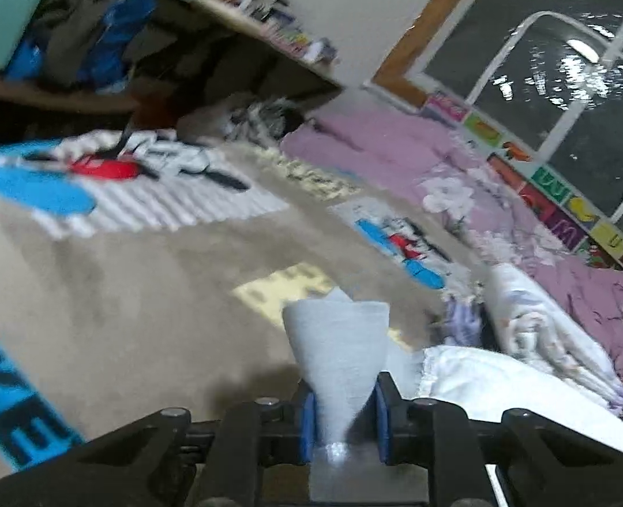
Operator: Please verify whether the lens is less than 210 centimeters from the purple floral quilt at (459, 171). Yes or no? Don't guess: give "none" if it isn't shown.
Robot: Yes
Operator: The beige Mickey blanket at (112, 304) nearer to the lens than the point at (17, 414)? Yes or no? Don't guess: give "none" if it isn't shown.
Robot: No
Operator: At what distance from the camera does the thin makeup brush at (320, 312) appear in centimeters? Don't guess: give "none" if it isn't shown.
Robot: none
